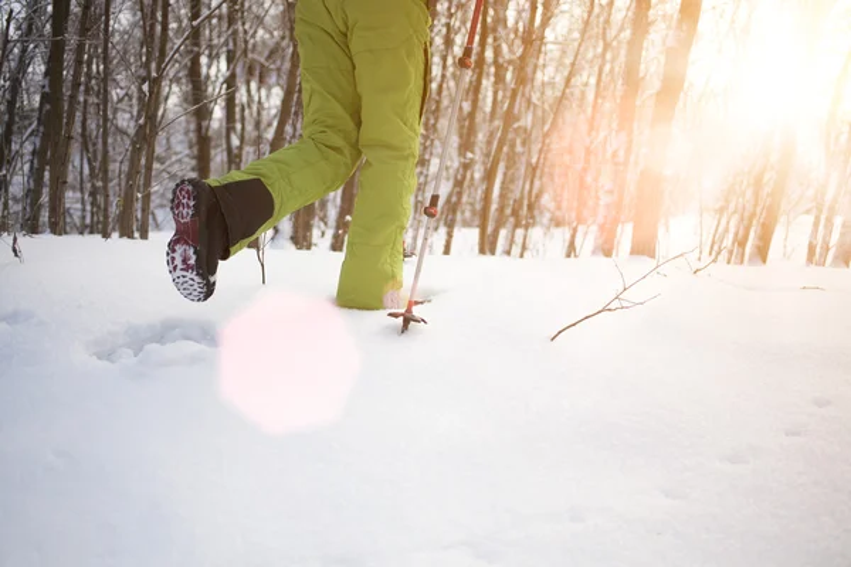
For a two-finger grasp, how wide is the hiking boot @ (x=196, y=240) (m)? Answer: Approximately 0.12 metres.
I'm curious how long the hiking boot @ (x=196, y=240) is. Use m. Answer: Estimated 0.26 metres.
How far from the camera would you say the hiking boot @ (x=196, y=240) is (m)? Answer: Close to 1.25 metres.
